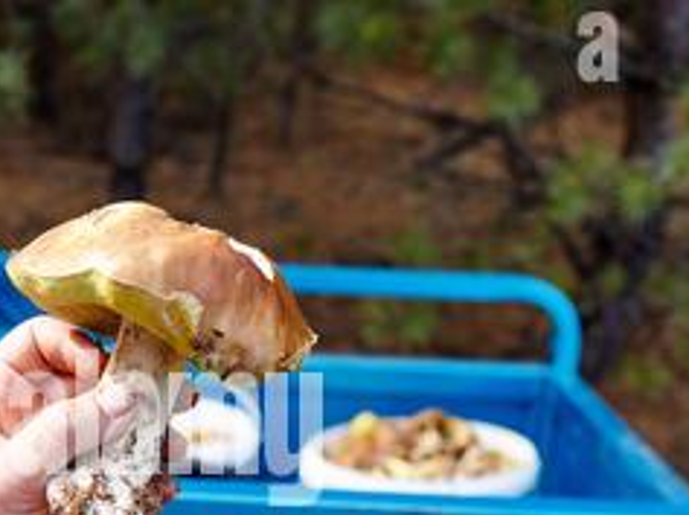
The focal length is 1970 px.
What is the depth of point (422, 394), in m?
2.736
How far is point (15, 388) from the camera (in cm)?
142.2
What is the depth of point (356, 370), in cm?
272.2
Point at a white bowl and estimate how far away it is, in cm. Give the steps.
Location: (428, 487)
Opposite edges: (300, 469), (542, 466)
Size in the image = sqrt((542 - 300)**2 + (469 - 466)**2) = 242 px
Physical size ~ 29.0 cm
Distance from the camera = focal length * physical size / size in the image = 1970 * 29.0 / 242 = 236.1 cm
